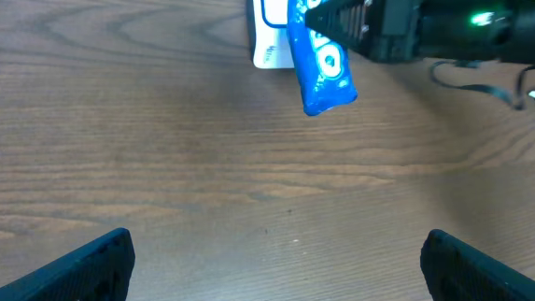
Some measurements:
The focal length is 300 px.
> In the end effector's frame, what displacement reaches the blue packet?
a. left by 4.2 centimeters, up by 1.5 centimeters, forward by 21.8 centimeters
b. right by 4.2 centimeters, up by 1.5 centimeters, forward by 21.8 centimeters
b
